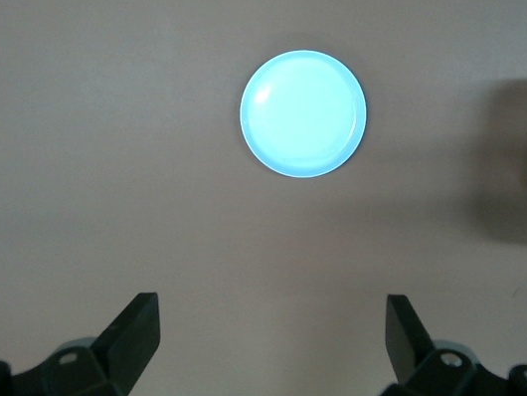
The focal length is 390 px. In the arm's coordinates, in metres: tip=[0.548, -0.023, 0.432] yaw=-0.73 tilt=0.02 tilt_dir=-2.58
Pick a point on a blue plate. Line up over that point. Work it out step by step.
Blue plate: pixel (303, 105)
Going straight down, the gripper lands at: (292, 179)
Error right in the picture ≈ 0.020 m
Error up in the picture ≈ 0.112 m
Picture right, in the arm's axes = (cos(yaw), sin(yaw)) = (cos(-0.73), sin(-0.73)) = (0.745, -0.667)
Picture up, in the arm's axes = (-sin(yaw), cos(yaw)) = (0.667, 0.745)
Move = error right · picture right + error up · picture up = 0.020 · (0.745, -0.667) + 0.112 · (0.667, 0.745) = (0.090, 0.070) m
Target = tip + move = (0.548, -0.023) + (0.090, 0.070) = (0.638, 0.047) m
Length of the move = √(0.090² + 0.070²) = 0.114 m
Lined up before moving (within 0.02 m)? 0.114 ≥ 0.02, so no
